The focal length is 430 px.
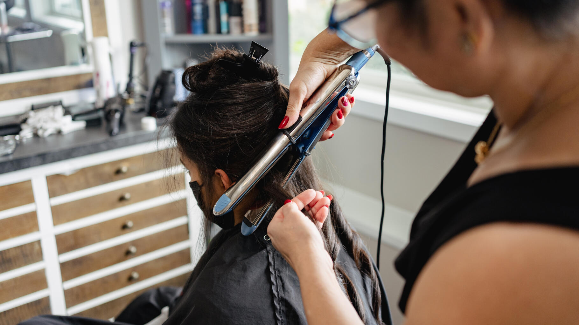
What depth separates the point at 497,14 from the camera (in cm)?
39

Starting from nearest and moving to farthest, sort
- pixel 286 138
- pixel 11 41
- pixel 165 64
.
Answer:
1. pixel 286 138
2. pixel 11 41
3. pixel 165 64

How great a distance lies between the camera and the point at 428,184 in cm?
189

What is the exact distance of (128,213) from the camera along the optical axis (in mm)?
1842

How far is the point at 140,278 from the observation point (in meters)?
1.97

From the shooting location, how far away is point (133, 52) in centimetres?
201

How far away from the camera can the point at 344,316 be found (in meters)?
0.59

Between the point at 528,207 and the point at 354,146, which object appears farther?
the point at 354,146

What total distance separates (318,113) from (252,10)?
140 centimetres

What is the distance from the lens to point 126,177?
180 centimetres

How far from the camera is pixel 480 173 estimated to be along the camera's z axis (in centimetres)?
49

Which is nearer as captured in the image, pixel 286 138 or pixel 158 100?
pixel 286 138

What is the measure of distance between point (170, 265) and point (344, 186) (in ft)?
3.22

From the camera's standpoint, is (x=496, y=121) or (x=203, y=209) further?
(x=203, y=209)

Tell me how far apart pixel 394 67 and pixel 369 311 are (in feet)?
5.17

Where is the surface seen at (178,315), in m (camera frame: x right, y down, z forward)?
(-0.25, 0.35, 0.99)

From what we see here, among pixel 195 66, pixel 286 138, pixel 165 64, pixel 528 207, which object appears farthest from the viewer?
pixel 165 64

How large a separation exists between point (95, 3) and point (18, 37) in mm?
371

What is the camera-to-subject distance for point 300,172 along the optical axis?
108 cm

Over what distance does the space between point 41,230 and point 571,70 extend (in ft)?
5.79

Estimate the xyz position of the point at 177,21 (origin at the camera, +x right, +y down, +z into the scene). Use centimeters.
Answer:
(-58, -73, 223)

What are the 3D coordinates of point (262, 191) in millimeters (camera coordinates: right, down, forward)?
(-64, 68, 1020)

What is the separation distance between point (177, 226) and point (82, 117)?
25.0 inches
